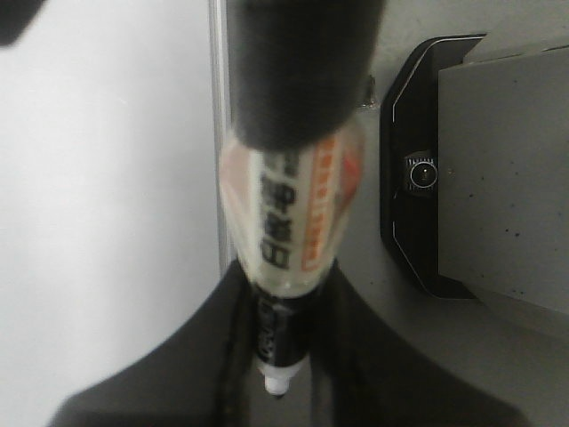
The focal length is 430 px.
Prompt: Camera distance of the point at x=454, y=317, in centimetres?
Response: 101.9 centimetres

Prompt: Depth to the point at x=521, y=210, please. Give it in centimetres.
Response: 57.2 centimetres

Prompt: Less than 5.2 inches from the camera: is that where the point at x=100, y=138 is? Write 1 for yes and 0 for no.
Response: 0

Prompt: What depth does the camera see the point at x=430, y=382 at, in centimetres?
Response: 7.0 centimetres

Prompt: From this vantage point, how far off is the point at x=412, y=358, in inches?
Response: 3.1 inches

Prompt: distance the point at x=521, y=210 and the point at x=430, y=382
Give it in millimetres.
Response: 576 millimetres

